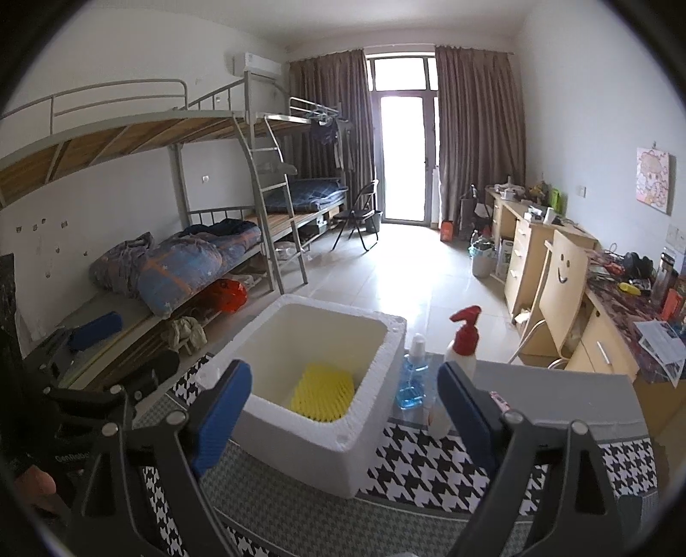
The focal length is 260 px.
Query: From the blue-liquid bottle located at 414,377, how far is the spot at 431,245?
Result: 9.5 feet.
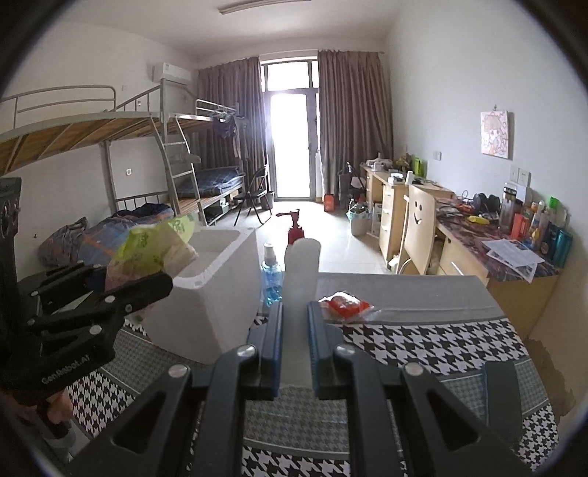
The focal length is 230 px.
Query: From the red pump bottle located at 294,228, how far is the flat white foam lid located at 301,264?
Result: 0.6 feet.
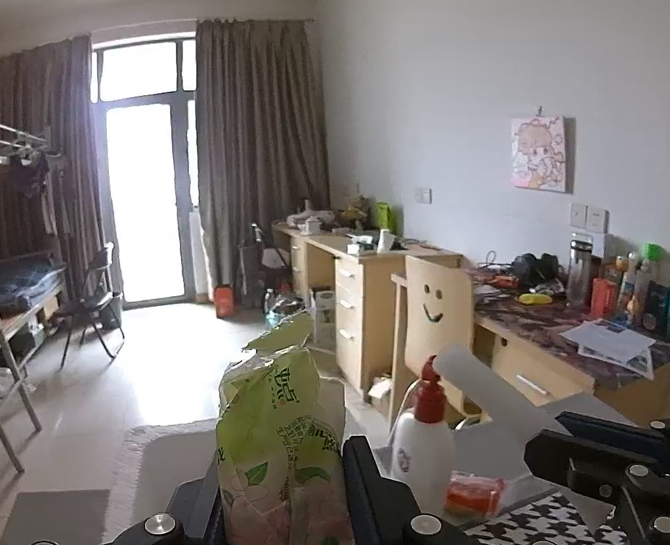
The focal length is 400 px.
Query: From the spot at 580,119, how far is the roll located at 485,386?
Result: 4.9 feet.
